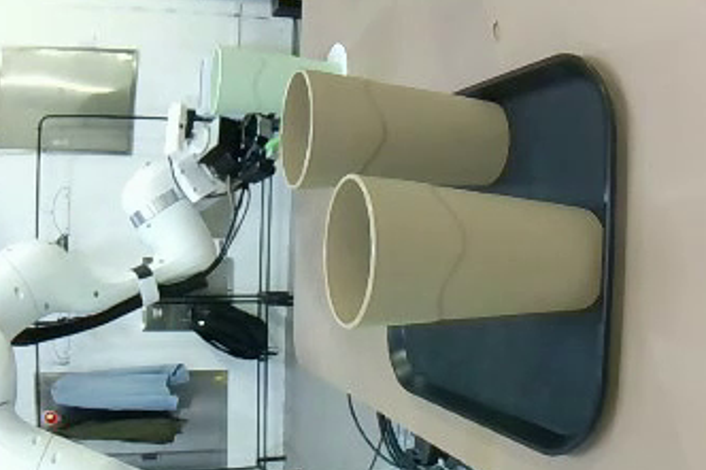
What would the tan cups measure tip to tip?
approximately 17.1 cm
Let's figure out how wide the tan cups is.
approximately 7.3 cm
